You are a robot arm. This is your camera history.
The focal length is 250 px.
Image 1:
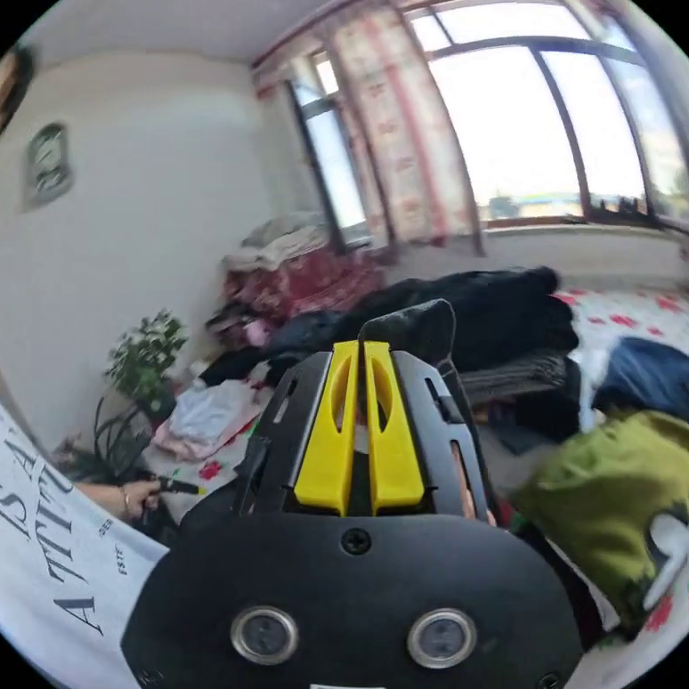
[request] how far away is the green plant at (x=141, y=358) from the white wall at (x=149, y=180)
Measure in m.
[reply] About 1.19m
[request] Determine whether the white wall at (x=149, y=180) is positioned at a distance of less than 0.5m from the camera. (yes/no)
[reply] No
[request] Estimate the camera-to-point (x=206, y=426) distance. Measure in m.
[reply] About 0.81m
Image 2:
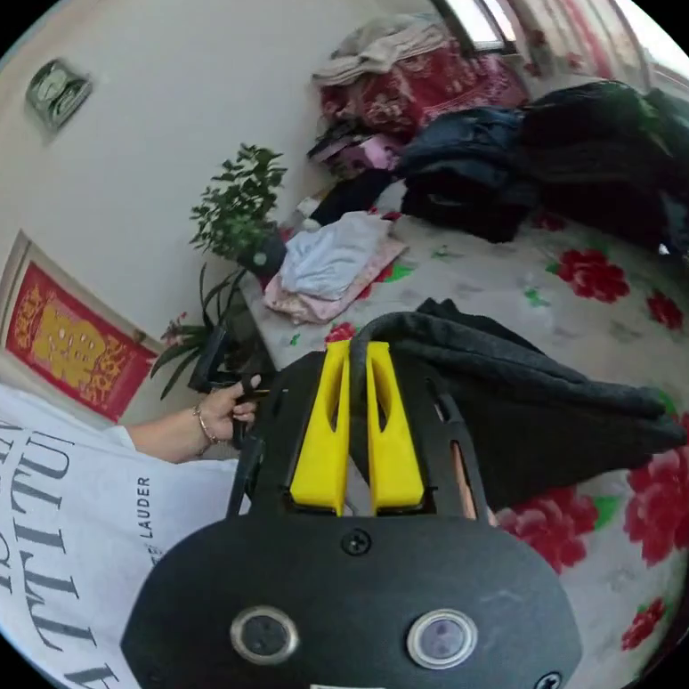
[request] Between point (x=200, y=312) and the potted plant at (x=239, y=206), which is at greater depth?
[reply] Point (x=200, y=312)
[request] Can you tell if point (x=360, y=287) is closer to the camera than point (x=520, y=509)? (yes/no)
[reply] No
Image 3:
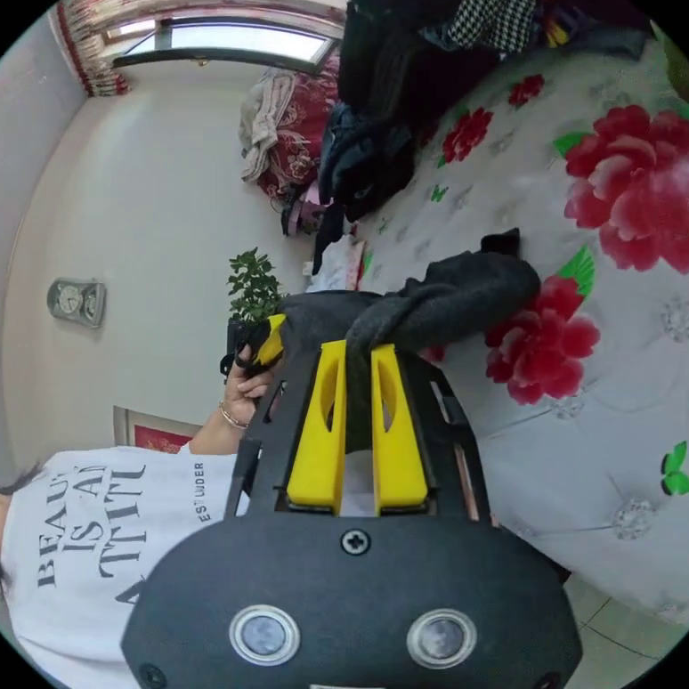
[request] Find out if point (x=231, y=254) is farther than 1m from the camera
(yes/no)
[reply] Yes
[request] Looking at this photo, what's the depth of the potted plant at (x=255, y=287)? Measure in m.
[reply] About 1.15m
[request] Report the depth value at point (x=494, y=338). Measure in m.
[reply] About 0.27m
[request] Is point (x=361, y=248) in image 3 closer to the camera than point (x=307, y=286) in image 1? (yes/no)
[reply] Yes
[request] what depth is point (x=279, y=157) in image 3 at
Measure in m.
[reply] About 1.11m
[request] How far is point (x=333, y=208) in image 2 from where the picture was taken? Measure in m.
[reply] About 0.94m
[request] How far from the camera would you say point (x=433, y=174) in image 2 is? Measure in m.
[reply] About 0.52m
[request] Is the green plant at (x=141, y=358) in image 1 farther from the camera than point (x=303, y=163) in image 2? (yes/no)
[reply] No
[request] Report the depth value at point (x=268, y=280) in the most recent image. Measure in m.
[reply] About 1.12m
